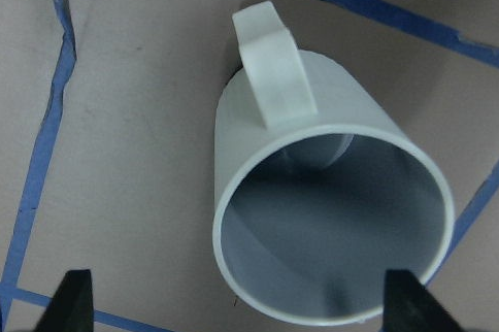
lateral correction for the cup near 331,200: right
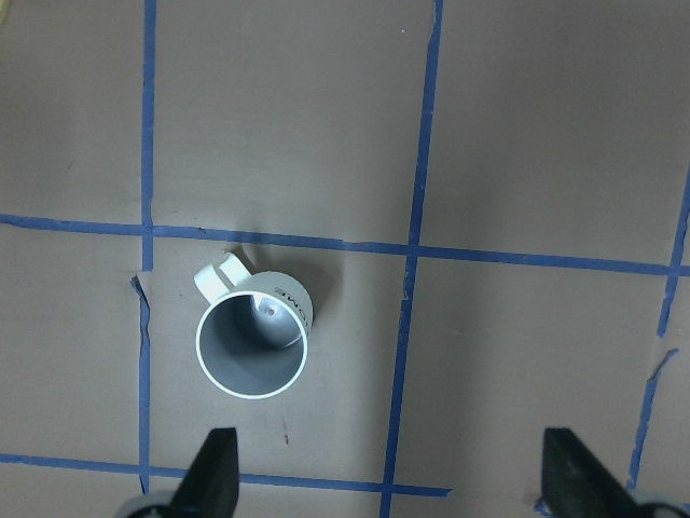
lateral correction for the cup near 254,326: left
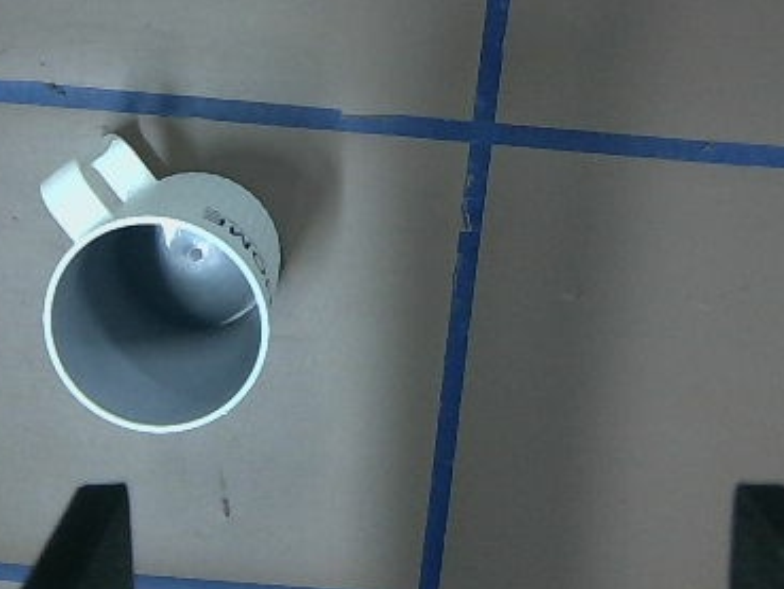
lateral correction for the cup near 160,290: left
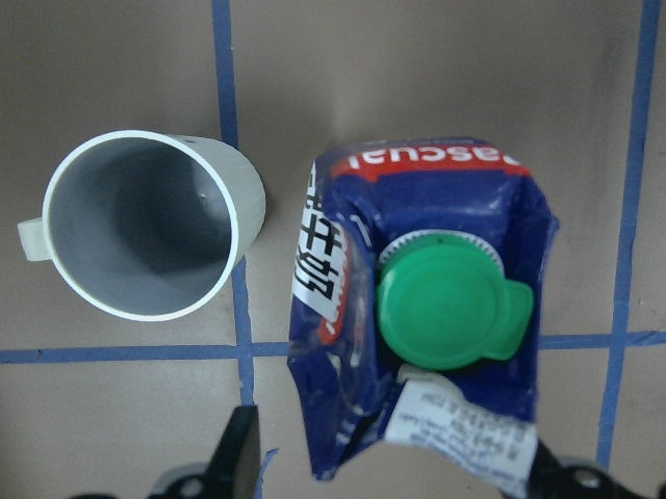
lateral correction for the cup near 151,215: left
